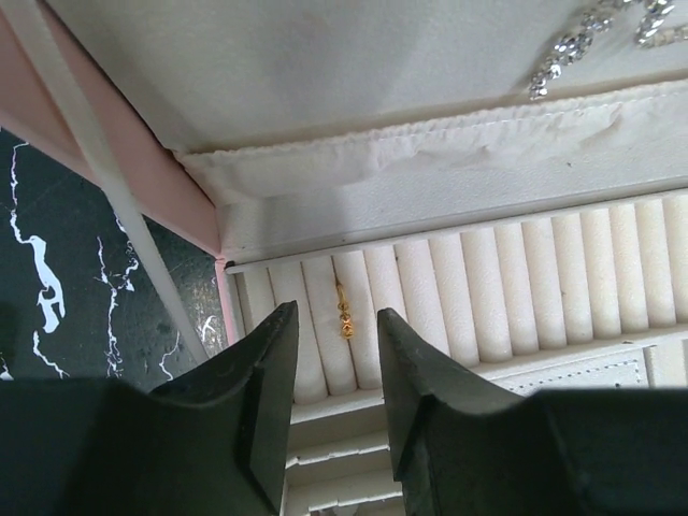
Report the depth value at the spot at pixel [227, 83]. Report lengths in cm. Leave out the unit.
8.2

Report the depth value at the spot at pixel [532, 99]. Report lengths in cm. Leave out the unit.
11.1

Report the depth value at the spot at pixel [342, 241]. Report lengths in cm. Leave out the unit.
15.9

Report the depth value at the spot at pixel [260, 333]. Report lengths in cm. Leave out the unit.
11.1

